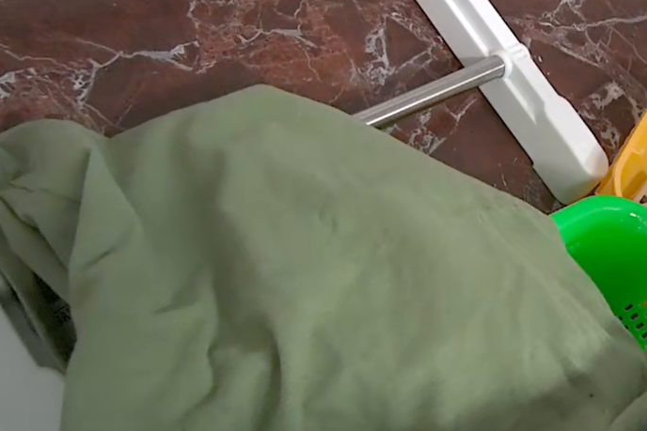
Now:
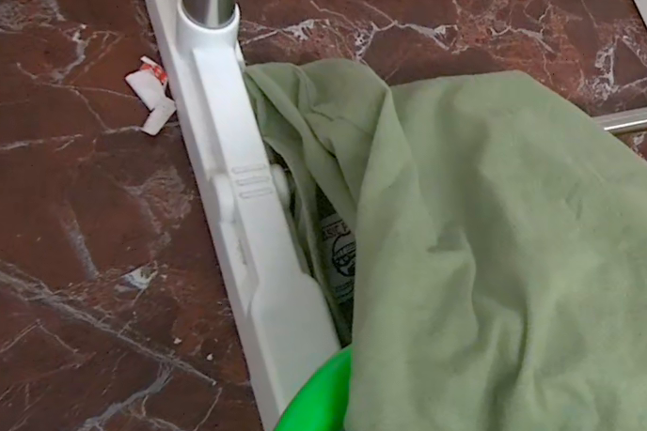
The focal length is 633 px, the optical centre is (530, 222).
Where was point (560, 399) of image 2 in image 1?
[322, 425]
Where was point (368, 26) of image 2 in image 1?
[86, 65]
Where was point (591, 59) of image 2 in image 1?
[359, 46]
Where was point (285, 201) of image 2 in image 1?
[2, 293]
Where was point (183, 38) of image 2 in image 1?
out of view
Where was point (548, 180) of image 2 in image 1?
[300, 200]
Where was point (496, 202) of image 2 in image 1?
[240, 239]
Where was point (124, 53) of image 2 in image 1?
out of view
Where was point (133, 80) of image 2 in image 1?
out of view
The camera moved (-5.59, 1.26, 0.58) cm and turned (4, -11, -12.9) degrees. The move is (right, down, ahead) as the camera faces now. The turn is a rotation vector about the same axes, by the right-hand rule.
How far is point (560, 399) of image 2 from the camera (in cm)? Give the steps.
Match in image 1: (322, 425)
Lens distortion: small, but non-square pixels can throw off triangulation
Estimated depth: about 24.0 cm
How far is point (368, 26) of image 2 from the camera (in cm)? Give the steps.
Match in image 1: (86, 65)
Lens distortion: small, but non-square pixels can throw off triangulation
Estimated depth: about 40.9 cm
